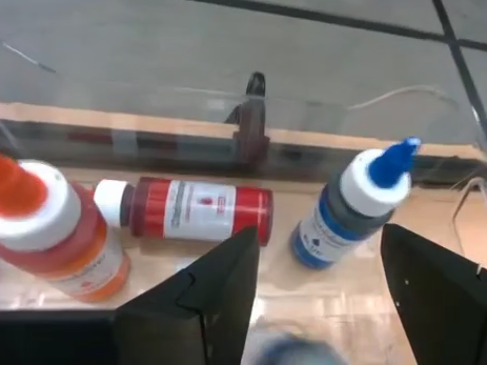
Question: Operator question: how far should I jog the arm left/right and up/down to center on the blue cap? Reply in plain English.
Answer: 30 mm right and 13 mm up should do it.

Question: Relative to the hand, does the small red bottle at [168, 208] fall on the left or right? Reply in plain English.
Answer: Left, that's it.

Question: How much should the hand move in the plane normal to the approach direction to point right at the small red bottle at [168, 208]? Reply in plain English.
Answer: To line the gripper up with the small red bottle at [168, 208] in its own frame, it should move 80 mm left and 25 mm down.

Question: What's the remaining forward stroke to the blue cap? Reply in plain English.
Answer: It's 38 mm.

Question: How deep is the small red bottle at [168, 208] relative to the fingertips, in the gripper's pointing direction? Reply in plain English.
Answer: About 76 mm along the axis.

